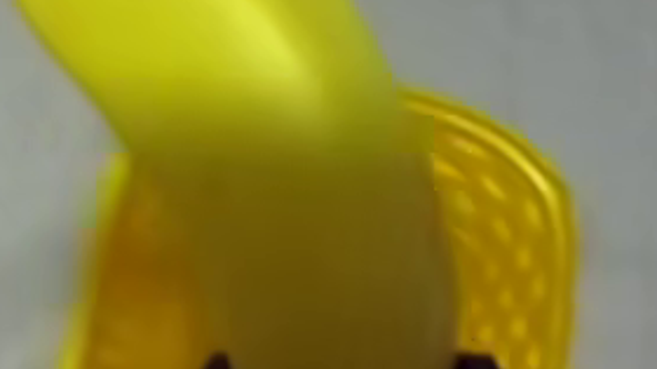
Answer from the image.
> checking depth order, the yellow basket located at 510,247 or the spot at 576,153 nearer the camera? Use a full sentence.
Weighing the yellow basket located at 510,247 against the spot at 576,153 for camera distance, the nearer is the yellow basket located at 510,247.
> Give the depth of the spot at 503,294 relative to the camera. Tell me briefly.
The spot at 503,294 is at a depth of 38 cm.
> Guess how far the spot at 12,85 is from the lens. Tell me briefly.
The depth of the spot at 12,85 is 43 cm.
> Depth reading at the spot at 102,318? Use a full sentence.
The image puts the spot at 102,318 at a depth of 31 cm.
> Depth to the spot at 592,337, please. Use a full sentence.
The camera sees the spot at 592,337 at a depth of 44 cm.
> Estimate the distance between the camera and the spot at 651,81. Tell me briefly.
The spot at 651,81 sits 48 cm from the camera.
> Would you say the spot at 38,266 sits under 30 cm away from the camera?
no
